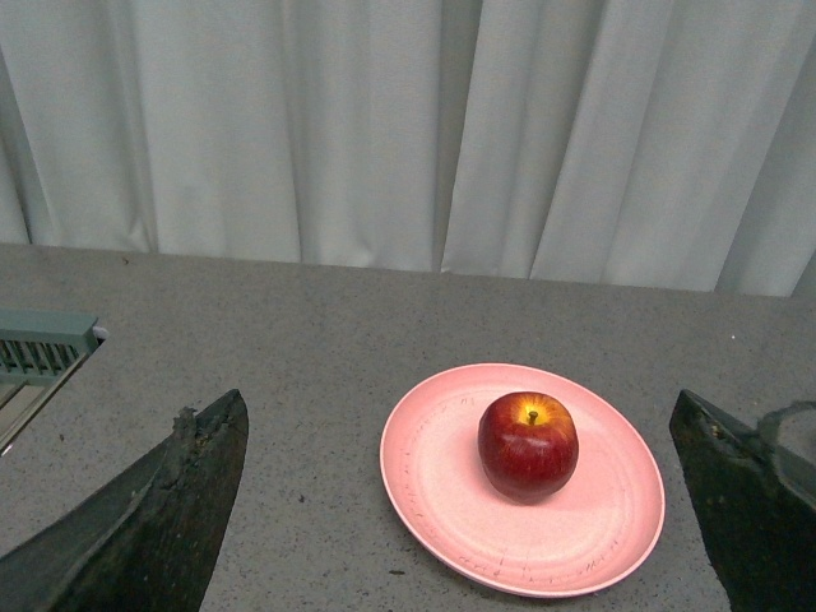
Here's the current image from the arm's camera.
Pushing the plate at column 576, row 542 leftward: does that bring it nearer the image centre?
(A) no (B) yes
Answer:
(B)
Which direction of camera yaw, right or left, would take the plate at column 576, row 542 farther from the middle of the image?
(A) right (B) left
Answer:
(B)
